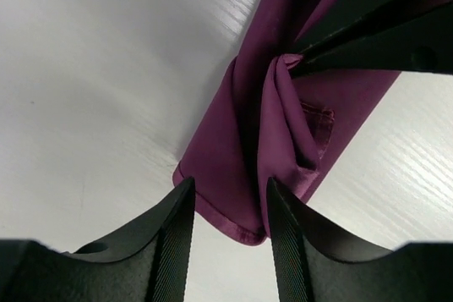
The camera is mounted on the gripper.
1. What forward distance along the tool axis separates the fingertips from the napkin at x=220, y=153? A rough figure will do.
2 cm
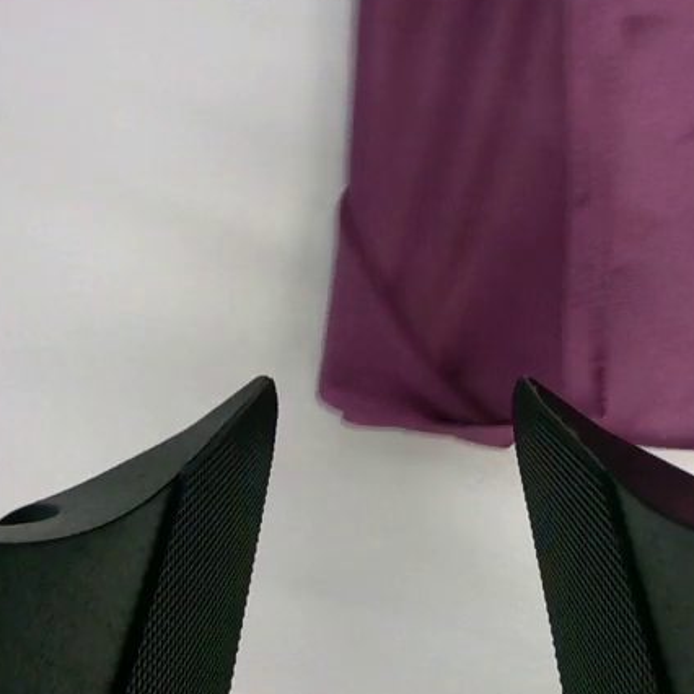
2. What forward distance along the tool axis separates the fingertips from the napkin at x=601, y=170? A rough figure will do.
9 cm
